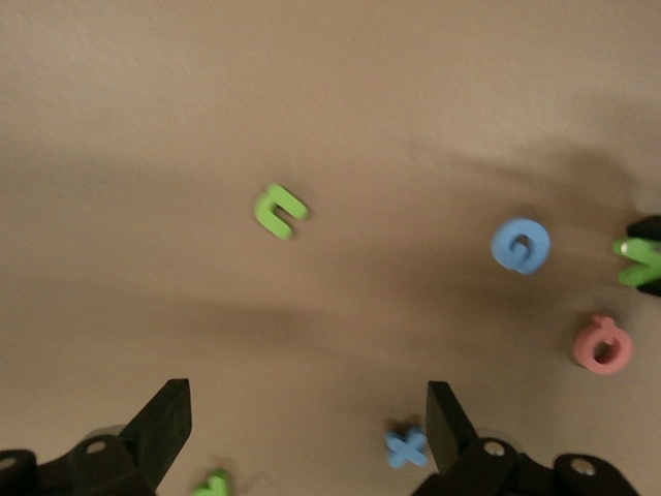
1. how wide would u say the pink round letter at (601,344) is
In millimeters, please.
35
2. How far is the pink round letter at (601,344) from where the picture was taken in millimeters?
255
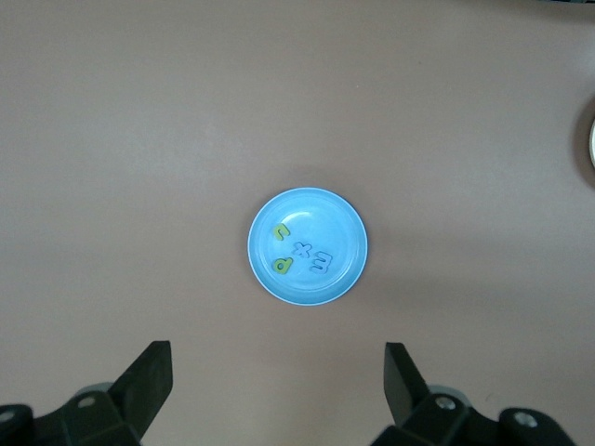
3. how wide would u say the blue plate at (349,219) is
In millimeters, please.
201
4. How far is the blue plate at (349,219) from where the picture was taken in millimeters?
609
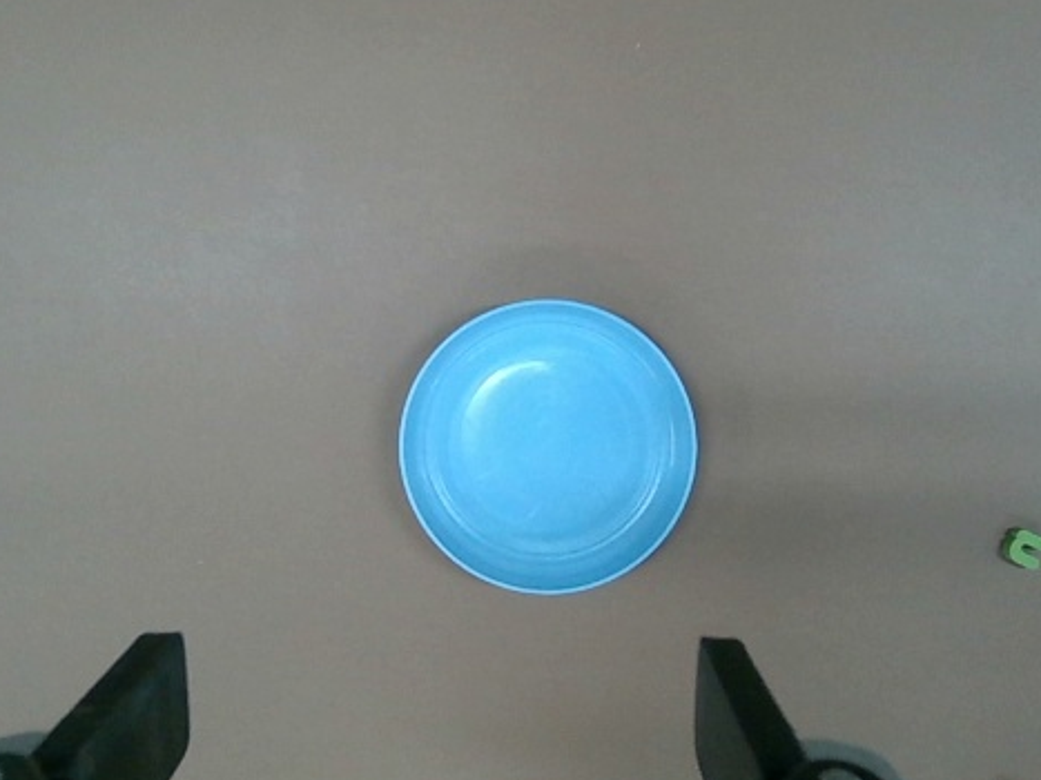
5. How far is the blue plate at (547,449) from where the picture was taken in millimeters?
601
